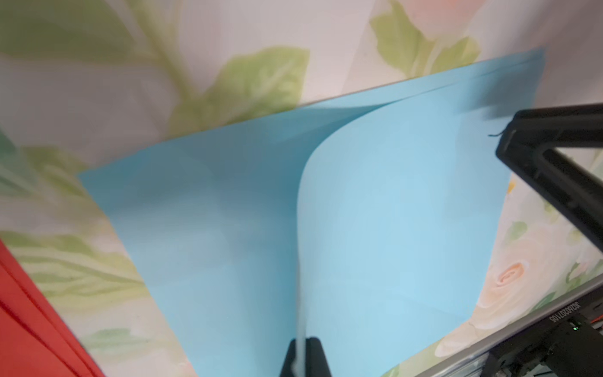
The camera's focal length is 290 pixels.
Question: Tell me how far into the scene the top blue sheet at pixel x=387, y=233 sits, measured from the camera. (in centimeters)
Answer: Roughly 14.7cm.

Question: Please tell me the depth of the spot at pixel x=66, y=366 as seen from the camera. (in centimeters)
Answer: Roughly 11.6cm.

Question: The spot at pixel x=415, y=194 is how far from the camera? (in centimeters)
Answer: Roughly 14.0cm.

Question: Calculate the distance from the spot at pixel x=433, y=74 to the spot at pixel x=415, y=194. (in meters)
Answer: Roughly 0.052m.

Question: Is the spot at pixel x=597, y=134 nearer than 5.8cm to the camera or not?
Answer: Nope.

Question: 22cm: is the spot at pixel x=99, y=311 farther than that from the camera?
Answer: Nope.

